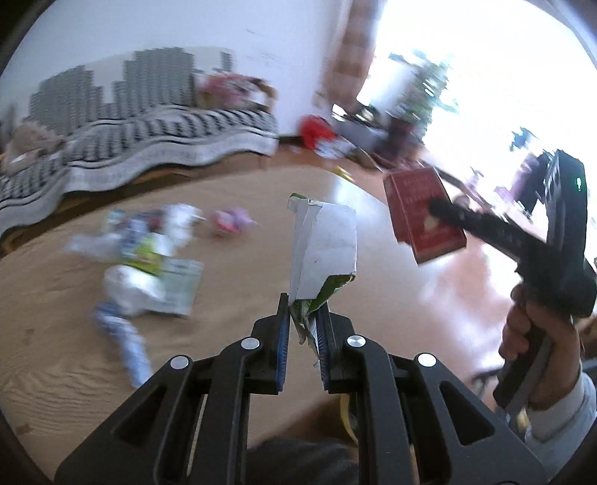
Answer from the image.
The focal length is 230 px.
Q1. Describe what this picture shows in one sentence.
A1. A black gripper holds a crumpled white and green piece of packaging over a wooden table with scattered wrappers, while a hand at the right works a second gripper holding a red box, with a sofa and a bright window behind.

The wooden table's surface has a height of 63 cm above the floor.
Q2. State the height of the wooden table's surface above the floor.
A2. 63 cm

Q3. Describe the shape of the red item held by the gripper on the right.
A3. It is boxy, with flat, roughly rectangular sides.

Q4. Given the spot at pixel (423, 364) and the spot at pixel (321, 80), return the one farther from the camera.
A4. The spot at pixel (321, 80)

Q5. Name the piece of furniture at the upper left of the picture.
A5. A sofa with a patterned cover

